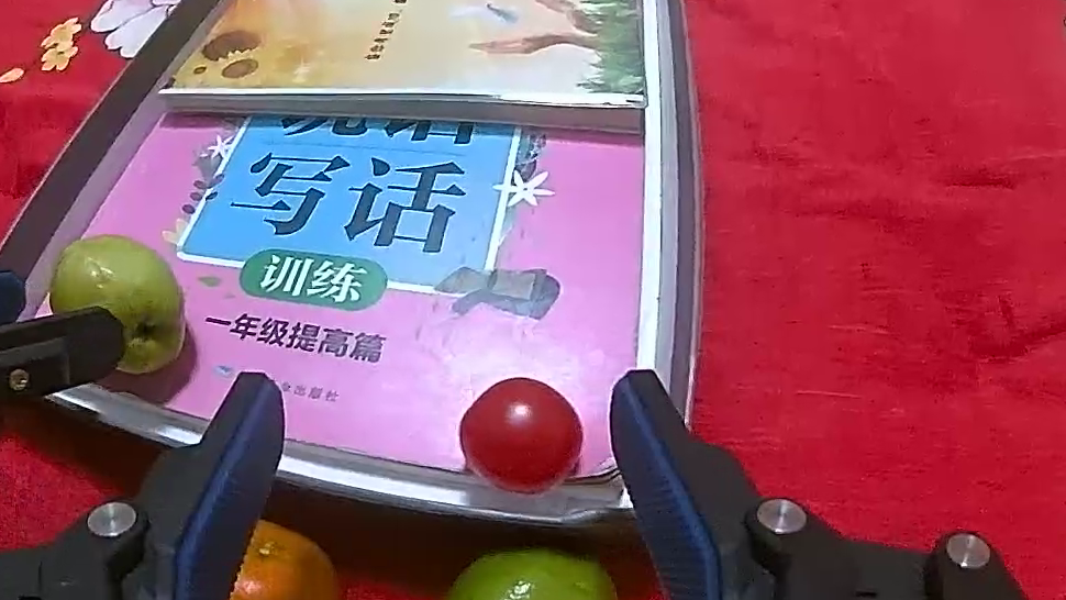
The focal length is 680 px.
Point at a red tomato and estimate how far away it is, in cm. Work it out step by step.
Pixel: (522, 432)
Opposite edges: (492, 484), (556, 389)
Apparent size = sqrt((556 - 492)**2 + (484 - 389)**2) = 115 px
True size ~ 2.8 cm
Distance from the camera = focal length * true size / apparent size = 680 * 2.8 / 115 = 16.6 cm
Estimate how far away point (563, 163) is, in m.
0.241
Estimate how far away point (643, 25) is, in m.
0.277
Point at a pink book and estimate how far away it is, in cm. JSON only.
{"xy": [415, 231], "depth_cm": 22.7}
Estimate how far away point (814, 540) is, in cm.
6.7
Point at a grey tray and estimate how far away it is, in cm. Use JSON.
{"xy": [668, 145], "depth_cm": 22.9}
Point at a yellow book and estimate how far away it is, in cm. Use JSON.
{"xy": [428, 33], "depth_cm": 28.8}
